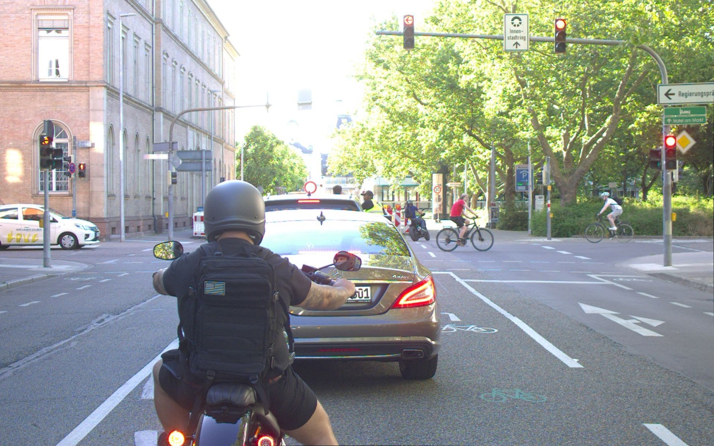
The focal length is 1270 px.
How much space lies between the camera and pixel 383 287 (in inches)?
386

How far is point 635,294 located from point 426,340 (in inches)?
514

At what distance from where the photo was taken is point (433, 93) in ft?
250

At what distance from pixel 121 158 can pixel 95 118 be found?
2864 millimetres

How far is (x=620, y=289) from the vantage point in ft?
75.8

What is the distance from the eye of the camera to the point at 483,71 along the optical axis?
59935mm

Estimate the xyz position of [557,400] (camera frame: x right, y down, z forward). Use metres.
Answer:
(1.56, 1.39, 9.80)

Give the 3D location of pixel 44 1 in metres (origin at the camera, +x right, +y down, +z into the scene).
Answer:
(-11.75, -8.18, 48.33)

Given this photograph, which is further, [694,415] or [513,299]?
[513,299]

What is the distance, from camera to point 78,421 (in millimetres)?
9039

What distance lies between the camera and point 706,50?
4991cm

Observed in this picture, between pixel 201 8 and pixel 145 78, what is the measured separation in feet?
59.0

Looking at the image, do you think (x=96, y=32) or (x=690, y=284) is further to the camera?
(x=96, y=32)

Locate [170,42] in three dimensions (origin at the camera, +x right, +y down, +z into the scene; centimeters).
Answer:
(-880, -833, 6069)

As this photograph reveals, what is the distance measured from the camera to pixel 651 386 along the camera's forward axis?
1069 cm

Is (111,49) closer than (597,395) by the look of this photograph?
No

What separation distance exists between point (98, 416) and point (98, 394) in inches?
40.3

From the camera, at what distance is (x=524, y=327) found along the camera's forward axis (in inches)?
608

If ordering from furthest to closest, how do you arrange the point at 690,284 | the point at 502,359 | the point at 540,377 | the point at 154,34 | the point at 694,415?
the point at 154,34
the point at 690,284
the point at 502,359
the point at 540,377
the point at 694,415

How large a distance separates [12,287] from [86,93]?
25803 millimetres

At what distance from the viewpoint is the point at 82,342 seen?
46.4ft

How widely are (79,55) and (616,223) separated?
21.2m

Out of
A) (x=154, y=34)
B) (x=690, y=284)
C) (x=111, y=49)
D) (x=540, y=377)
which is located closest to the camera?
(x=540, y=377)
